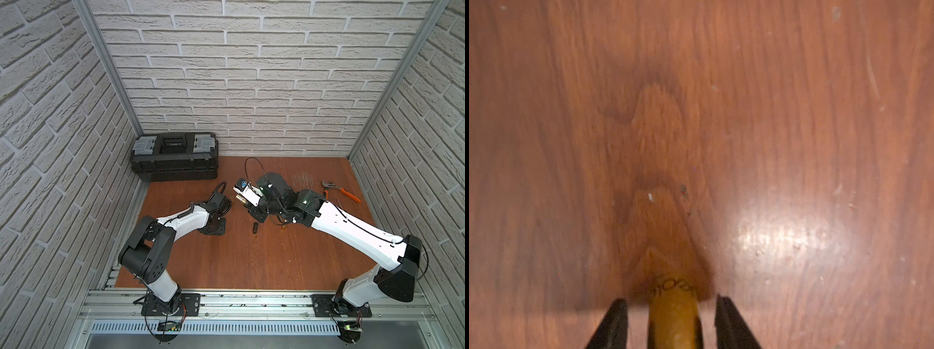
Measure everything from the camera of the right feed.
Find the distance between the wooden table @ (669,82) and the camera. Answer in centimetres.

The estimated depth of the wooden table @ (669,82) from the camera is 8.4 centimetres.

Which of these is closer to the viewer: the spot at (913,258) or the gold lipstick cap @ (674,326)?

Out of the spot at (913,258) and the gold lipstick cap @ (674,326), closest to the camera is the gold lipstick cap @ (674,326).

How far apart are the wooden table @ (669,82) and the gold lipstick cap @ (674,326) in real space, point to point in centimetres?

The straight-line distance between the wooden table @ (669,82) and the gold lipstick cap @ (674,326) is 7.4 centimetres.

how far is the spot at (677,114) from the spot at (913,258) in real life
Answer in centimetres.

In the real scene, the spot at (913,258) and the spot at (677,114) are separated by 10.7 centimetres, point to point.

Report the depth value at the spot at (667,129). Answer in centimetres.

Relative to the camera, the spot at (667,129) sits at a depth of 8.8 centimetres.

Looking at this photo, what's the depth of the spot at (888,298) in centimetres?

Measured from the camera, the spot at (888,298) is 11.7 centimetres away.

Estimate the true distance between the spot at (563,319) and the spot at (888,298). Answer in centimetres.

Going straight from the spot at (563,319) to the spot at (888,298) covers 13.2 centimetres.

